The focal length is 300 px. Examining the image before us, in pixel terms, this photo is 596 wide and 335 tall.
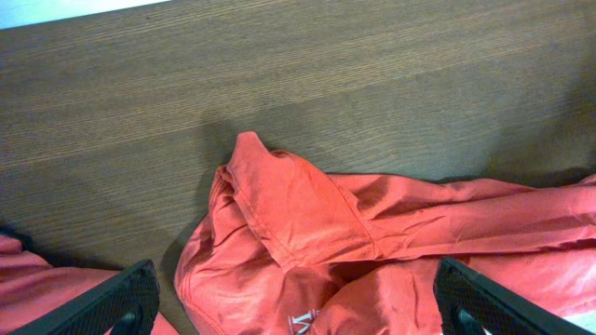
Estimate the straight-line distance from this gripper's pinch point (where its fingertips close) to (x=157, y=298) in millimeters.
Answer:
44

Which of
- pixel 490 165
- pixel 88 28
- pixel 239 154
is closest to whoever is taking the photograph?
pixel 239 154

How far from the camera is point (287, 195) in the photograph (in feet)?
1.009

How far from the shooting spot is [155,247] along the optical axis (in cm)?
32.8

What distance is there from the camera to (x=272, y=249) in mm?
305

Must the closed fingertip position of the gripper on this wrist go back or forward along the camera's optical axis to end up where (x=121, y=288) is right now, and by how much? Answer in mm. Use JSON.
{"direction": "back", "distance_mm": 19}

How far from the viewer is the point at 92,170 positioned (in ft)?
1.062

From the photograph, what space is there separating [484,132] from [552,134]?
10.0 centimetres

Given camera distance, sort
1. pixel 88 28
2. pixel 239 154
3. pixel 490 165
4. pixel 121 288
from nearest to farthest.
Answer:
pixel 121 288, pixel 239 154, pixel 88 28, pixel 490 165

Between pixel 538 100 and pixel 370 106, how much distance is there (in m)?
0.235

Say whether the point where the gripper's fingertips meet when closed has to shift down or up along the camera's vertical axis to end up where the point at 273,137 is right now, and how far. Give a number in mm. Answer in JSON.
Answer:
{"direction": "up", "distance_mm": 69}

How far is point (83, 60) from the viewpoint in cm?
32.7

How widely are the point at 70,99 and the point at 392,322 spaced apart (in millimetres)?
404

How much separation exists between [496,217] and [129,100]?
44.2 cm

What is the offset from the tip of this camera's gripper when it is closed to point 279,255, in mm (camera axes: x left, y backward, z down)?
(18, -213, 56)

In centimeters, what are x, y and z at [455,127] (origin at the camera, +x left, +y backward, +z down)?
(-19.9, -38.1, -5.1)

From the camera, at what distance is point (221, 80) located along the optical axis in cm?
34.6

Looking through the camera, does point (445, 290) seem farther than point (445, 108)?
No

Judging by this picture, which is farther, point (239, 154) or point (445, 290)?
point (239, 154)

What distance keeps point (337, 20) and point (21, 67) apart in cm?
35.3

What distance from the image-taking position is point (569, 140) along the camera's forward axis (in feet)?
1.317

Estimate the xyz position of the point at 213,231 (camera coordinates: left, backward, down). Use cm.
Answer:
(8.9, -31.6, 6.6)

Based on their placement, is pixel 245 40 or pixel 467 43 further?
pixel 467 43

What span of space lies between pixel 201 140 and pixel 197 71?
0.263ft

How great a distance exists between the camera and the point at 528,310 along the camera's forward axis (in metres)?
0.062

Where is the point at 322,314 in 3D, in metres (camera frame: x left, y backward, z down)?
(-0.025, -0.310, 0.151)

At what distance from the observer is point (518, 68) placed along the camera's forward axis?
0.397m
